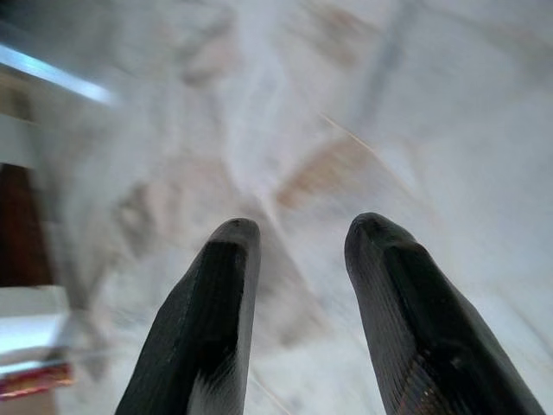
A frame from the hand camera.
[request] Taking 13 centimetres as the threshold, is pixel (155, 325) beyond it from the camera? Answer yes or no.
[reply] no
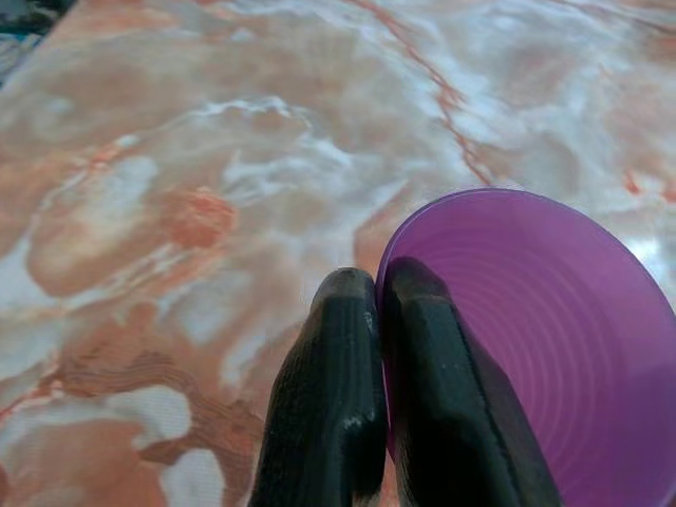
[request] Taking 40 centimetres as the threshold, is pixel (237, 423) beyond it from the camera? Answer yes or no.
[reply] no
